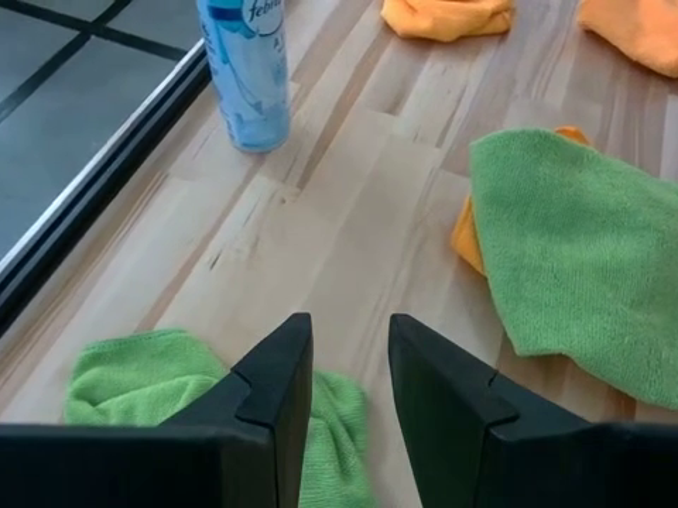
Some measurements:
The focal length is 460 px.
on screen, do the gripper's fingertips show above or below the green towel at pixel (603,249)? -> Below
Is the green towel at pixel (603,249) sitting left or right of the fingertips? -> Right
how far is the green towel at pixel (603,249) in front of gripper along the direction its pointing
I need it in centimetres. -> ~17.5 cm
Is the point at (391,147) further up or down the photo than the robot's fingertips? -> Up
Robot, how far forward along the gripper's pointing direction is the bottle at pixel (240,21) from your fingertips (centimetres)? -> ~23.0 cm
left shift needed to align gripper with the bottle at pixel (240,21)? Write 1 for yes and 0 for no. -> 1
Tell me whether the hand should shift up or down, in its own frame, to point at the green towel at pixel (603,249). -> Down
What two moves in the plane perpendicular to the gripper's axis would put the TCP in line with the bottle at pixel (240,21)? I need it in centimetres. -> Left by 5.8 cm; up by 9.8 cm
